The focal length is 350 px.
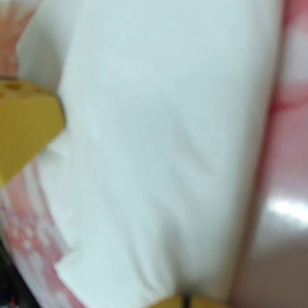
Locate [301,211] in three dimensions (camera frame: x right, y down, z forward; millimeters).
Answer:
(29, 12, 64)

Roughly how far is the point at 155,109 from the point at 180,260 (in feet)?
0.13

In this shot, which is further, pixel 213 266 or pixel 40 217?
pixel 40 217

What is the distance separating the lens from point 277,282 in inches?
2.79

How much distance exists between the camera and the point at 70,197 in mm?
138

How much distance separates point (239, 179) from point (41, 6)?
0.14 metres

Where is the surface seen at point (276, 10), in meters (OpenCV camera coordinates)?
(0.023, -0.027, 0.058)

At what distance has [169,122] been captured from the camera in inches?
3.21

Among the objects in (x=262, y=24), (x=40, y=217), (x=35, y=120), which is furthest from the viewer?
(x=40, y=217)

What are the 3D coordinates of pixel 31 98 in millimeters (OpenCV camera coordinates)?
(-47, -21, 126)

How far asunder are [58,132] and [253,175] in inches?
3.48

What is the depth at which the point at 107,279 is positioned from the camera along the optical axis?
0.396ft

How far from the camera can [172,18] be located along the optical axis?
0.245ft

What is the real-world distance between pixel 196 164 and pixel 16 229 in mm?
256

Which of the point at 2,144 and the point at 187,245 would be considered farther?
the point at 2,144

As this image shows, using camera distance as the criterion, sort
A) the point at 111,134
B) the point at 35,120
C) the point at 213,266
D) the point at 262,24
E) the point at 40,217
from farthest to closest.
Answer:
1. the point at 40,217
2. the point at 35,120
3. the point at 111,134
4. the point at 213,266
5. the point at 262,24

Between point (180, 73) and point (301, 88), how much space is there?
0.091 feet

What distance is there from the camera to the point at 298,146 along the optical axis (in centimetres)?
6.2

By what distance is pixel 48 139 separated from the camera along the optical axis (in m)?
0.13

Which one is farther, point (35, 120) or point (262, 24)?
point (35, 120)

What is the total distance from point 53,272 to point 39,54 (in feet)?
0.46

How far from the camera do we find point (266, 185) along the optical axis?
0.07 metres

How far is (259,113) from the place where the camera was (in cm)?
6.5
